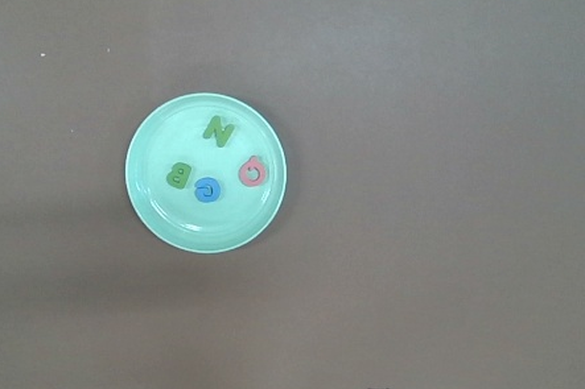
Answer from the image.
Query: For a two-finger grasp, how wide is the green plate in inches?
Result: 7.8
